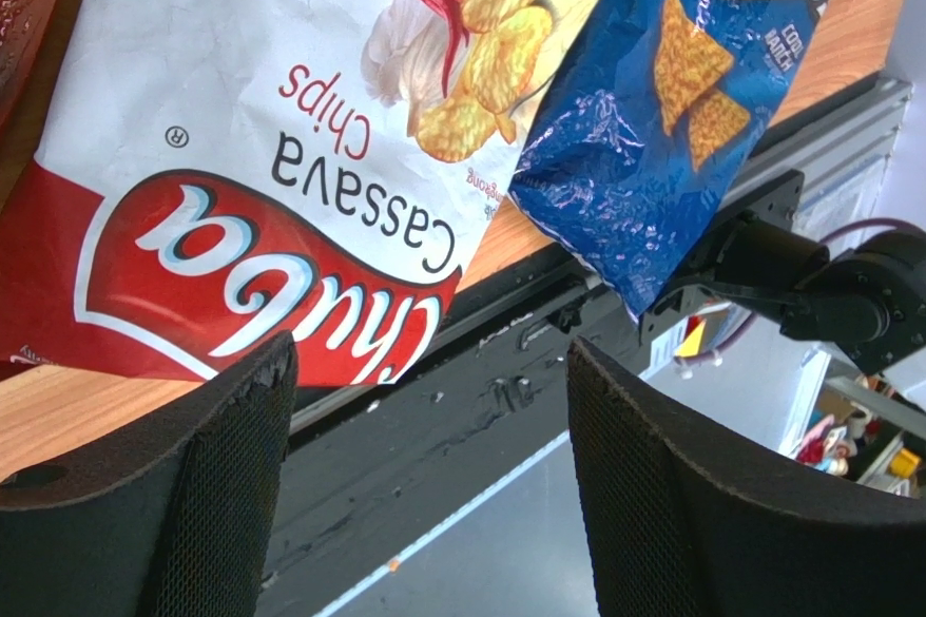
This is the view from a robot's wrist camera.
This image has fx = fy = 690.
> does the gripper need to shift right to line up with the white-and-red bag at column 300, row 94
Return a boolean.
False
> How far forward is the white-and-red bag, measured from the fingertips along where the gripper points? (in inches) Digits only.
2.6
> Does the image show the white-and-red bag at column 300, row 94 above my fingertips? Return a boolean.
True
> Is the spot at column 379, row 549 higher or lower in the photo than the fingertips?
Lower
